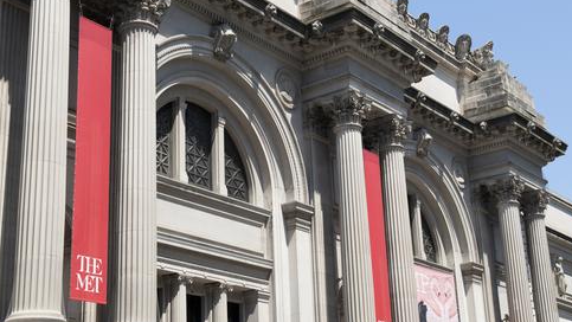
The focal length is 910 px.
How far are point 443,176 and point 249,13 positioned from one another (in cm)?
1313

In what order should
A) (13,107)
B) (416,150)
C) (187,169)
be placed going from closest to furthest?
(13,107) < (187,169) < (416,150)

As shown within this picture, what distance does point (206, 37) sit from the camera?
26.2m

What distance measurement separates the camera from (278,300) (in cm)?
2672

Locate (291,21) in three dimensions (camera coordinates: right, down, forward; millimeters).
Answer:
(187, -4383, 28790)

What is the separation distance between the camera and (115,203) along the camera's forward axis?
21.5m

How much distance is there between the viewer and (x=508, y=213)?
37.4m

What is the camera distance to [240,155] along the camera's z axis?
27853mm

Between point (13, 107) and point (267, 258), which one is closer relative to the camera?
point (13, 107)

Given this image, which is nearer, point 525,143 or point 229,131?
point 229,131

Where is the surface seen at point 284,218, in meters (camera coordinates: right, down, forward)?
(-0.04, 1.76, 27.97)

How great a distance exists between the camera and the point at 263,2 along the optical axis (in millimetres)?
27579

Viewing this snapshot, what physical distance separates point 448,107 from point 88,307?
20525mm

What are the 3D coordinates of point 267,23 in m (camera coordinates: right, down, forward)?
(-0.58, -4.22, 27.99)

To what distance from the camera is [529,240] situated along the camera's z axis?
130 ft

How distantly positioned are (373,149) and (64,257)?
41.5 feet

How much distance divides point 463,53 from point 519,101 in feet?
10.8

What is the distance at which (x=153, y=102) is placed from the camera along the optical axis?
72.6 ft

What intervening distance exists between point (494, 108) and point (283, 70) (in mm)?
12653

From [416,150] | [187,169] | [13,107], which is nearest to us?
[13,107]

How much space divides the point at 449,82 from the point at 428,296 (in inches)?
404

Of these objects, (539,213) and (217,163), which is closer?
(217,163)

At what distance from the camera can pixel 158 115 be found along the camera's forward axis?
2513 cm
